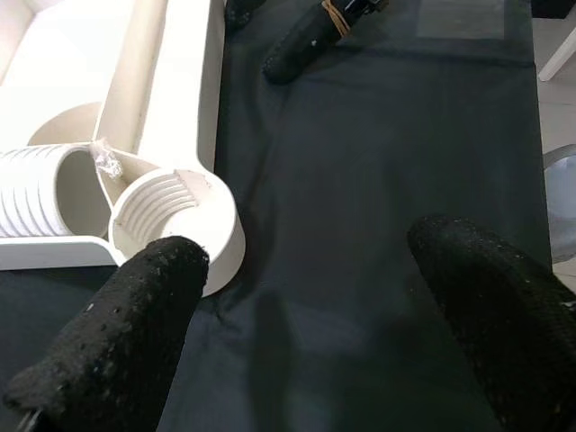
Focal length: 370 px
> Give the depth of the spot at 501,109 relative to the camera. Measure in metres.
0.292 metres.
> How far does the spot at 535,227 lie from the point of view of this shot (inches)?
9.9 inches.
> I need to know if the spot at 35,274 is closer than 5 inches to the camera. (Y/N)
N.
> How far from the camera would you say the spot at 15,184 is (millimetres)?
181 millimetres.
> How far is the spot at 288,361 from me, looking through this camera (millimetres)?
216 millimetres.
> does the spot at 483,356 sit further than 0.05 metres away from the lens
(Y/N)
Y.
